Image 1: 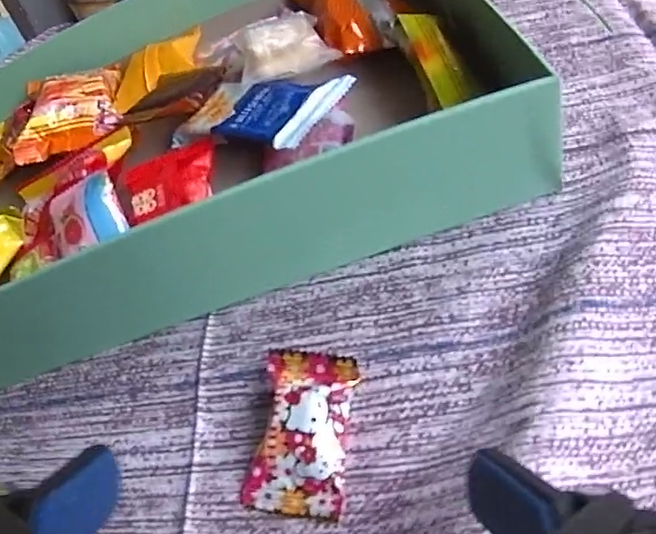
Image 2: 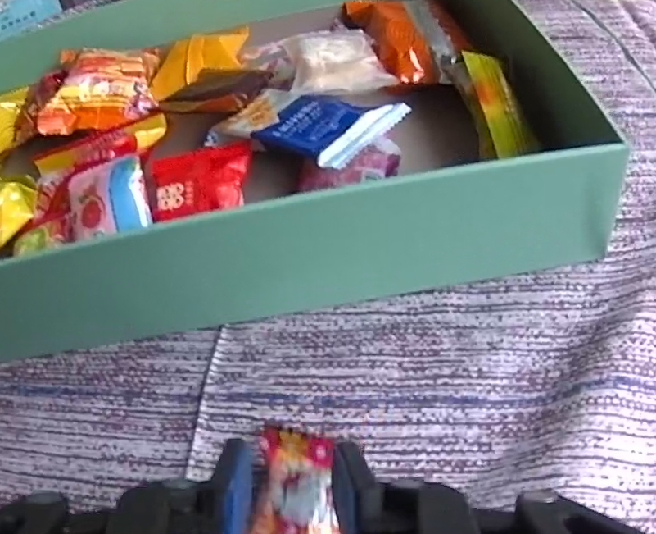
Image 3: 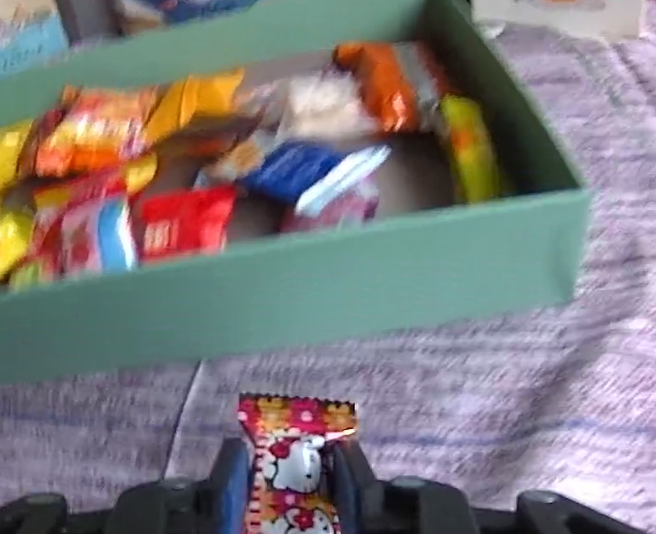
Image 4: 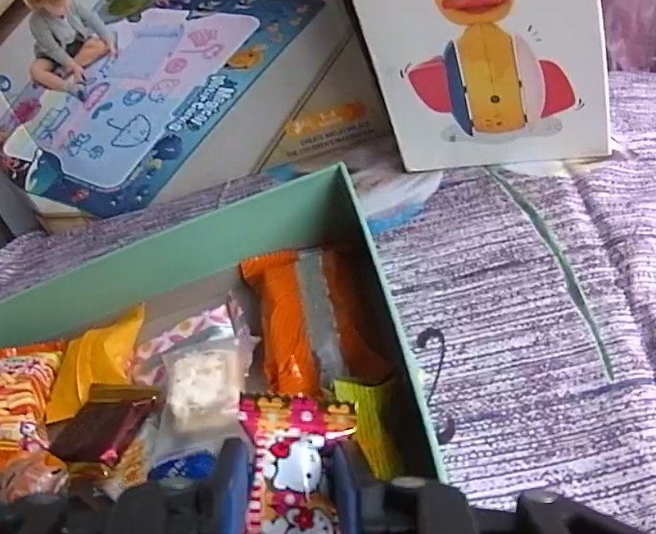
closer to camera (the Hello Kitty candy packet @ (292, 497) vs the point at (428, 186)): Hello Kitty candy packet @ (292, 497)
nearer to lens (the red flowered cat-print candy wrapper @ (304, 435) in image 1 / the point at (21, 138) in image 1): red flowered cat-print candy wrapper @ (304, 435) in image 1
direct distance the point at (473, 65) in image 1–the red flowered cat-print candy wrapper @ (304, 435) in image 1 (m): 0.19
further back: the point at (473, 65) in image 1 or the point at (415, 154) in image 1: point at (473, 65) in image 1
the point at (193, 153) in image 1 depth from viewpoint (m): 0.29
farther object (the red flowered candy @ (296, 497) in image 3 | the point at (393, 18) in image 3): point at (393, 18) in image 3
